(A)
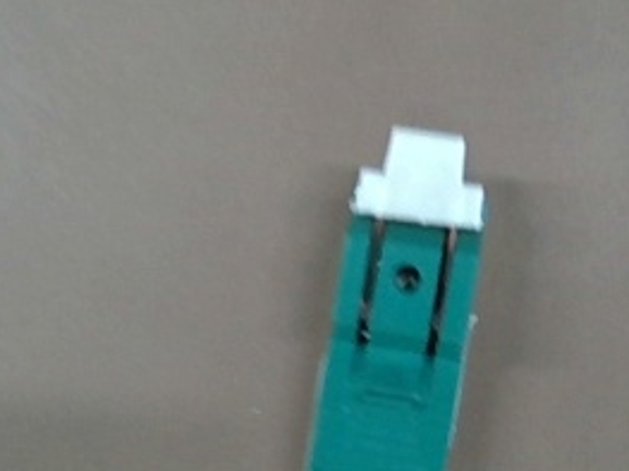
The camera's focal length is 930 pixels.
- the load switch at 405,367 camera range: 293 mm.
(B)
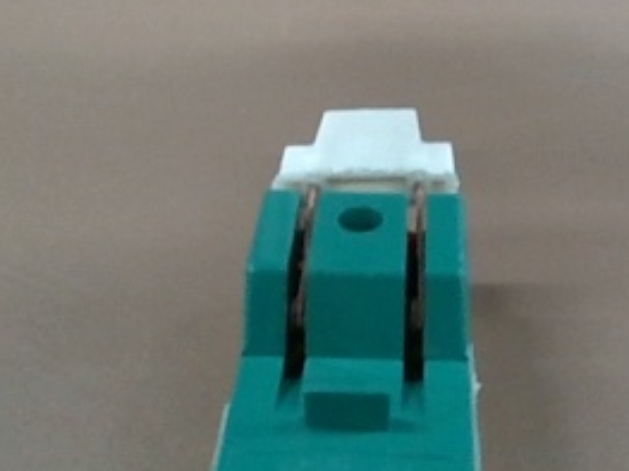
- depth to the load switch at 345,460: 155 mm.
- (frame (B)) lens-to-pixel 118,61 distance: 358 mm.
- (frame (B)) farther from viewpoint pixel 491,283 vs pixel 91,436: Pixel 491,283.
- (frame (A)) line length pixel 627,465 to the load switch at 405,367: 92 mm.
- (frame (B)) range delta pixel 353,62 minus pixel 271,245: 173 mm.
